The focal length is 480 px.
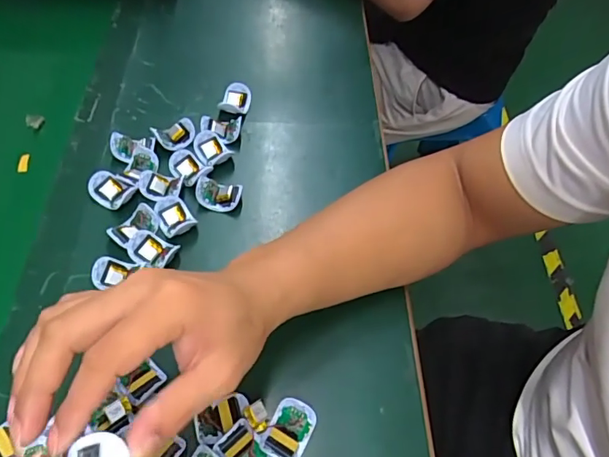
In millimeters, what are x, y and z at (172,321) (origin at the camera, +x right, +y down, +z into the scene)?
(-70, 49, 254)

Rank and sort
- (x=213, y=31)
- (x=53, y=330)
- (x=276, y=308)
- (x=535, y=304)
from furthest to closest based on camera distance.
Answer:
(x=535, y=304)
(x=213, y=31)
(x=276, y=308)
(x=53, y=330)

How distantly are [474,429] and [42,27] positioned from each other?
80.2cm

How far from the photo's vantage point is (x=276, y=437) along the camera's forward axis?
344mm

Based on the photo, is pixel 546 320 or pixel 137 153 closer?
pixel 137 153

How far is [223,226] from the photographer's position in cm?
46.2

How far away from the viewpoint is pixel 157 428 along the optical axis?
23.8 cm

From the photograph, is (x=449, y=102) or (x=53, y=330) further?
(x=449, y=102)

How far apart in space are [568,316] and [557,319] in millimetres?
46

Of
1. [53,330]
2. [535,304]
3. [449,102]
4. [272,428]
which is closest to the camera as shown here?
[53,330]

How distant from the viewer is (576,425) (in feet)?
1.190

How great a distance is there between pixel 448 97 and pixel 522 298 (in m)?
0.714

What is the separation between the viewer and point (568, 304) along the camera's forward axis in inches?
50.14

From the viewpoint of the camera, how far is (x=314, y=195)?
48.6 centimetres

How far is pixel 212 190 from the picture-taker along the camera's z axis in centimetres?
47.0

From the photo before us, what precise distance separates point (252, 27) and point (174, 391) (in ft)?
1.711

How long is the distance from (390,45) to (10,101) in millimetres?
697

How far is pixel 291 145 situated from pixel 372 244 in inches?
7.56

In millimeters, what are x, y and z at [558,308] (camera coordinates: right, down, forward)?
(683, 215, 1290)

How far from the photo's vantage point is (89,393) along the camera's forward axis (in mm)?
232

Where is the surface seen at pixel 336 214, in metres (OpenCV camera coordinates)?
(0.026, -0.012, 0.386)

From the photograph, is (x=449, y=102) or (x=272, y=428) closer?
(x=272, y=428)

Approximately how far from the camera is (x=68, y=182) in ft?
1.566
